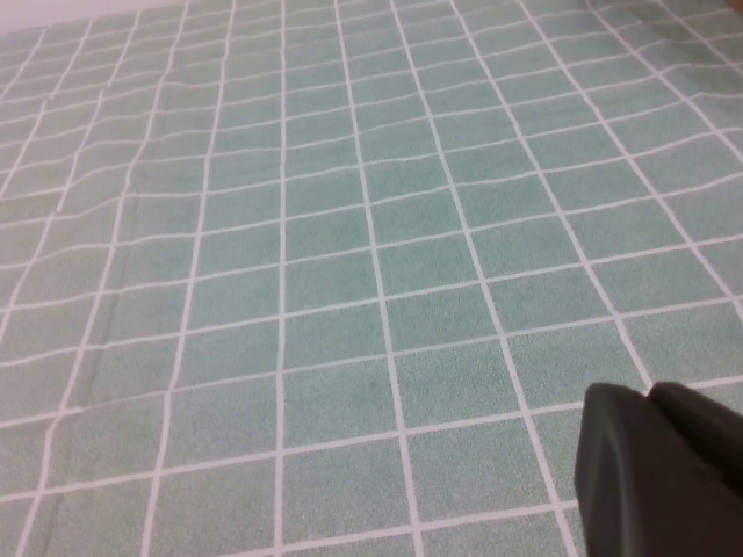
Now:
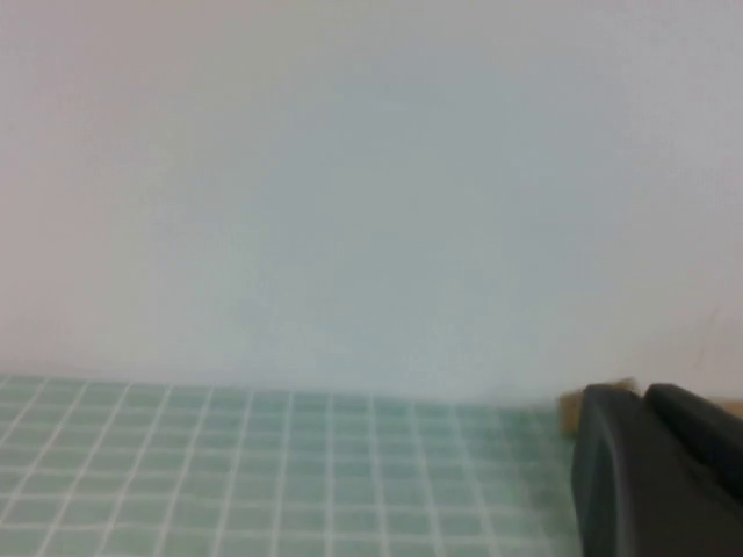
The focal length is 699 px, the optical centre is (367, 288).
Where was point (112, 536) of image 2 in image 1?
[102, 126]
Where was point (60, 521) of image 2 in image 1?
[42, 127]
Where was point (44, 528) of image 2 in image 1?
[25, 136]
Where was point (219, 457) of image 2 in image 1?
[212, 43]
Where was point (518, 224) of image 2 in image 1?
out of view
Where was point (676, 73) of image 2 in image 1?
out of view
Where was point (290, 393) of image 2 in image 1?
out of view
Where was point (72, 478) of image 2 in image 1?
[49, 93]
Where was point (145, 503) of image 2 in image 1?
[135, 94]
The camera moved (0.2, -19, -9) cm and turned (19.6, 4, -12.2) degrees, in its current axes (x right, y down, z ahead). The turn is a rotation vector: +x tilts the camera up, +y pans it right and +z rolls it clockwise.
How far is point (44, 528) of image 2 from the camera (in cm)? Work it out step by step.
In image 1: (25, 136)
Lens distortion: small
With the camera's turn undone = (25, 136) rotated by (-19.6, -4, 12.2) degrees = (-10, 301)
Disparity in y = 301 - 528 = -227 px
Pixels from centre = 301 - 288 = 13 px
Depth = (focal length * move down - pixels from centre * move ahead) / disparity = (699 * (-19) - 13 * (-9)) / (-227) = (-13281 - (-117)) / (-227) = -13164 / (-227) = 58.0 cm
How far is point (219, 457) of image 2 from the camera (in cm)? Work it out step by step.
In image 1: (212, 43)
Lens distortion: small
With the camera's turn undone = (212, 43) rotated by (-19.6, -4, 12.2) degrees = (200, 258)
Disparity in y = 258 - 457 = -199 px
Pixels from centre = 258 - 288 = -30 px
Depth = (focal length * move down - pixels from centre * move ahead) / disparity = (699 * (-19) - (-30) * (-9)) / (-199) = (-13281 - 270) / (-199) = -13551 / (-199) = 68.1 cm
